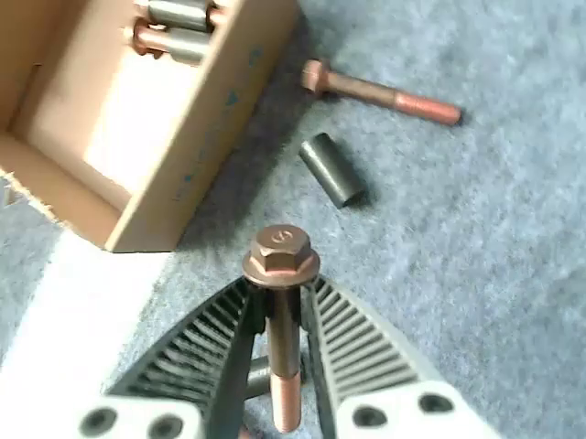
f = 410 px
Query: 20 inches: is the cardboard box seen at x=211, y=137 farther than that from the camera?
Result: No
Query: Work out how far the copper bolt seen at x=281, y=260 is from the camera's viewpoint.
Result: 4.3 inches
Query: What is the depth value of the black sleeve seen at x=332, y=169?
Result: 7.8 inches
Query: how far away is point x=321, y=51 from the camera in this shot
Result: 8.6 inches
